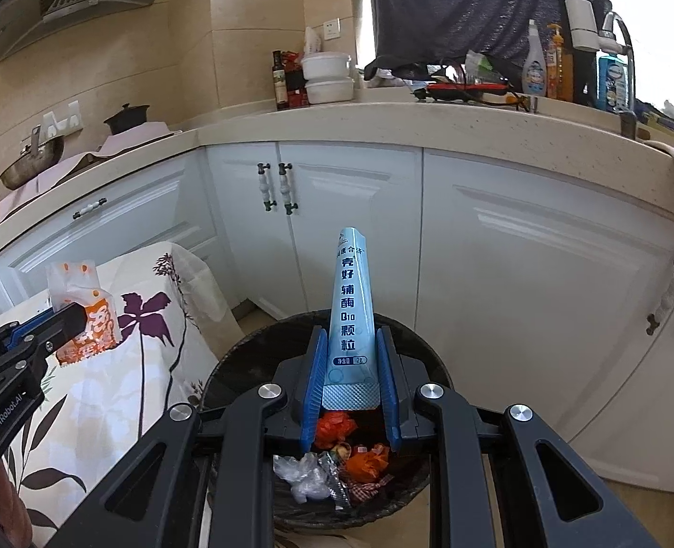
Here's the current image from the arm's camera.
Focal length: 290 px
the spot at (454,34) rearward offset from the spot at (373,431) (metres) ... 0.303
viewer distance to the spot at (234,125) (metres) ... 0.623
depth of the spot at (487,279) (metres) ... 0.407
